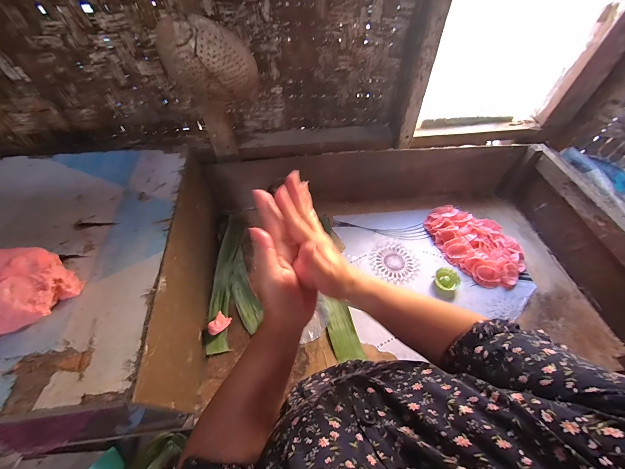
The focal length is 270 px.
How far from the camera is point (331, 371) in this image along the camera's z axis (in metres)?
0.461

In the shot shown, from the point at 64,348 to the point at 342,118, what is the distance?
82.2 centimetres

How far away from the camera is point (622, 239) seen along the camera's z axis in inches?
21.85

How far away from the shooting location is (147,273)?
17.58 inches

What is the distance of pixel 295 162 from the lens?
2.568ft

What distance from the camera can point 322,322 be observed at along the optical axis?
0.642 m

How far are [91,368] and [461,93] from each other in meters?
1.492

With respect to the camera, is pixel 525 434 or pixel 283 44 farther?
pixel 283 44

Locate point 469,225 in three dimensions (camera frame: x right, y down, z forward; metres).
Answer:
(0.442, -0.025, 0.765)

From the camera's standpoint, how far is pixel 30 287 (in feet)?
1.212

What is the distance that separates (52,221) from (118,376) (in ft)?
1.095

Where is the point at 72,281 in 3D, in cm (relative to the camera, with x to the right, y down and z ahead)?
(-36.9, 7.2, 41.7)

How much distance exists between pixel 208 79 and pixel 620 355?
40.11 inches

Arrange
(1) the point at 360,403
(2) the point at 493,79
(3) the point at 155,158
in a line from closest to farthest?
(1) the point at 360,403 → (3) the point at 155,158 → (2) the point at 493,79

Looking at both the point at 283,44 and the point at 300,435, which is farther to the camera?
the point at 283,44

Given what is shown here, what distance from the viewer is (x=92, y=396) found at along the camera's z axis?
1.124 feet

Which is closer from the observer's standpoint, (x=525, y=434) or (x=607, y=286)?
(x=525, y=434)

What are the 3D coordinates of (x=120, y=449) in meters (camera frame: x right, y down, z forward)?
(-0.729, 0.816, 1.030)

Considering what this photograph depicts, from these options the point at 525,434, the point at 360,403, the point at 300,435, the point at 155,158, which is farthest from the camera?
the point at 155,158

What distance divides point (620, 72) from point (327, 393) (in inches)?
39.91

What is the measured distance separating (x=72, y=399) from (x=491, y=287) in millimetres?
830

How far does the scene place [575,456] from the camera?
0.555ft

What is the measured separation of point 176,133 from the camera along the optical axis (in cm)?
82.3
